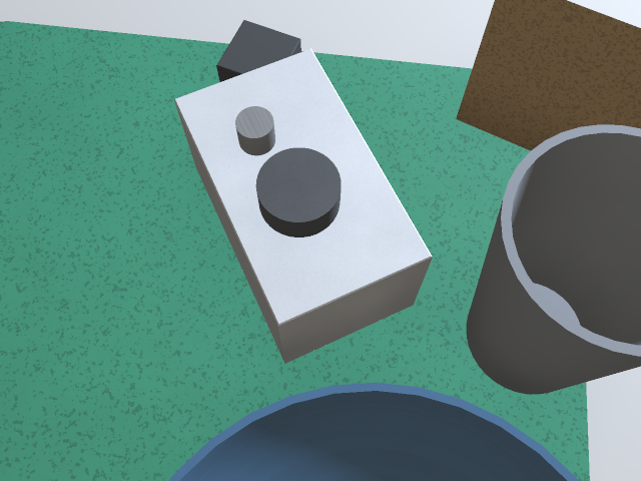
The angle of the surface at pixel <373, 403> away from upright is 35 deg.
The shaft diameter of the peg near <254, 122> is 1.4 centimetres.
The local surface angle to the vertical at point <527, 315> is 6 deg.
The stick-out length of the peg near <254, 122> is 1.2 centimetres.
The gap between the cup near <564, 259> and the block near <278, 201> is 1.8 centimetres.
